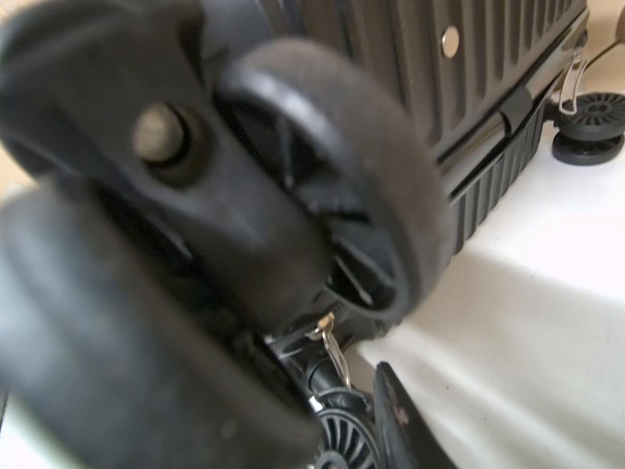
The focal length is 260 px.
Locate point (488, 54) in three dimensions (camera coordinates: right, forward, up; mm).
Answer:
(94, 138, 89)

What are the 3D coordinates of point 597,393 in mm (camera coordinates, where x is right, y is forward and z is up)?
(153, 139, -80)

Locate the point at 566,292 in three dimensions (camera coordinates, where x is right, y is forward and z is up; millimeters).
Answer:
(174, 178, -37)

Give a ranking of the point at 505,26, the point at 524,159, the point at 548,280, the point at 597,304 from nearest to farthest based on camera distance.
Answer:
the point at 505,26
the point at 597,304
the point at 548,280
the point at 524,159

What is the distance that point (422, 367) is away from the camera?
0.179 m

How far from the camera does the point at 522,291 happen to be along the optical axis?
188 millimetres

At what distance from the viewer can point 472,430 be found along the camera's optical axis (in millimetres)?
147

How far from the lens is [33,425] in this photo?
0.041m

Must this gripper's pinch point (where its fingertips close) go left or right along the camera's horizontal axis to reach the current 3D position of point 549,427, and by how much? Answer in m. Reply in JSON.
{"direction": "right", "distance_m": 0.118}

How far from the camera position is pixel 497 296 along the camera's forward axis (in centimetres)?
19.1

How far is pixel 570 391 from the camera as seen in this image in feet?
0.471

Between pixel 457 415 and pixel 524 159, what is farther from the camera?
pixel 524 159

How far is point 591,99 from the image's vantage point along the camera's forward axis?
24.7cm

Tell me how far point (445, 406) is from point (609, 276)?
0.141m

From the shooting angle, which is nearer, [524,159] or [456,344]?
[456,344]

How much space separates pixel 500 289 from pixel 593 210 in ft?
0.350

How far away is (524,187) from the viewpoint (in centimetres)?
25.2

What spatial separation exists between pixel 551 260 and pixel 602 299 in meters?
0.036

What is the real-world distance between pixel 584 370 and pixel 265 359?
19.0cm

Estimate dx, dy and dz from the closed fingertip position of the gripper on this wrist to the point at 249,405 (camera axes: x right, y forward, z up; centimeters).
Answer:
(-1.9, -4.2, 1.8)

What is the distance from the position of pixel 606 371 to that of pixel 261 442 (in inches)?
7.83

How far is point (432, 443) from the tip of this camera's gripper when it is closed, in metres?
0.039

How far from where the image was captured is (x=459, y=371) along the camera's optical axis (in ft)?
0.555

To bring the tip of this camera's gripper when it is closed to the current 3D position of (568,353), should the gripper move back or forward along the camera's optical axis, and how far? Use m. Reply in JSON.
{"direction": "forward", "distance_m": 0.060}

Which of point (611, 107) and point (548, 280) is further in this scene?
point (611, 107)

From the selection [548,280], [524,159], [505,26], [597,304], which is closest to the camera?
[505,26]
